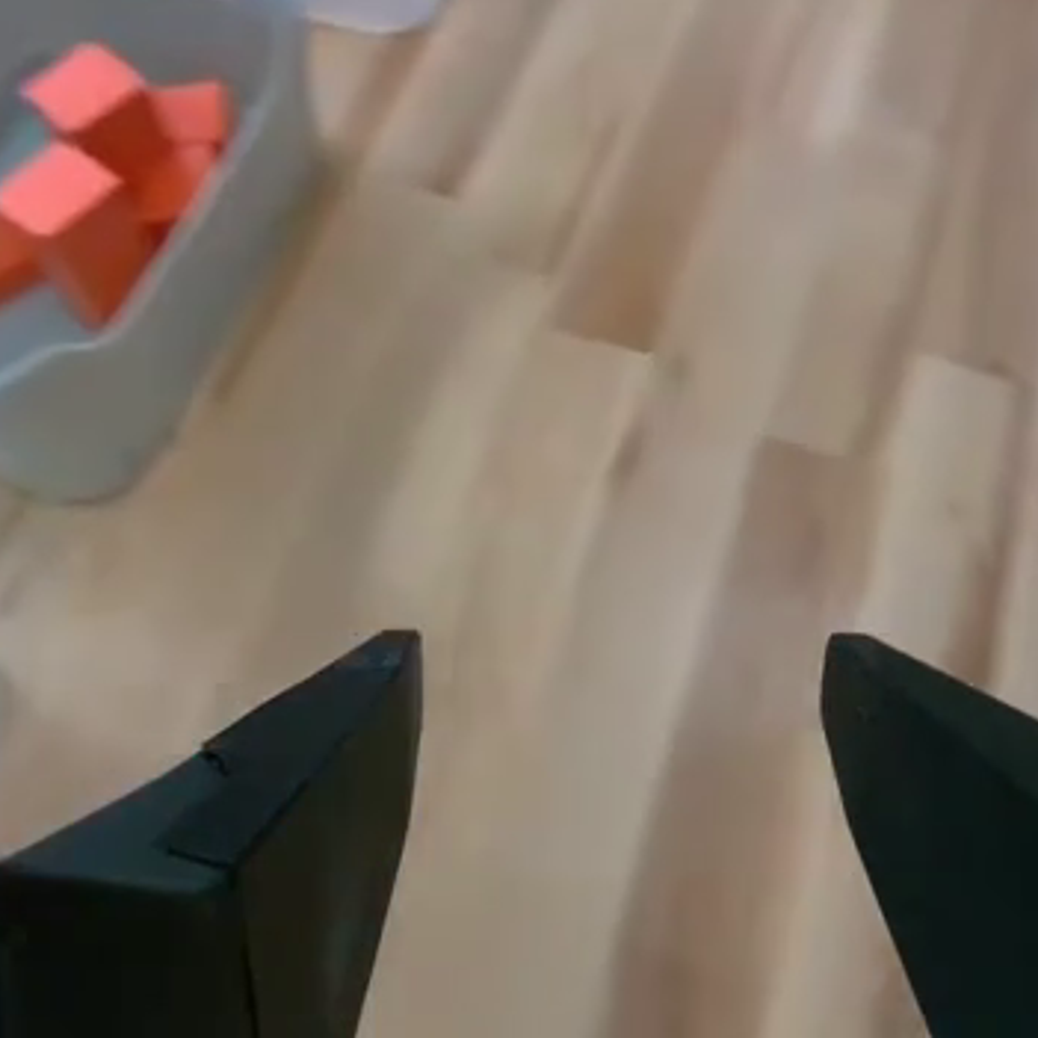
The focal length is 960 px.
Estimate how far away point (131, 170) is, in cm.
32.4
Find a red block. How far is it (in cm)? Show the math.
Position in the image: (63, 196)
Edges: (42, 262), (128, 194)
Size in pixels = sqrt((128 - 42)^2 + (262 - 194)^2) = 110 px
Real size ≈ 3.3 cm
Distance from the camera = focal length * real size / size in pixels = 960 * 3.3 / 110 = 28.8 cm
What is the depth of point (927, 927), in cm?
8.6
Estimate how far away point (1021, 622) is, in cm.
29.5
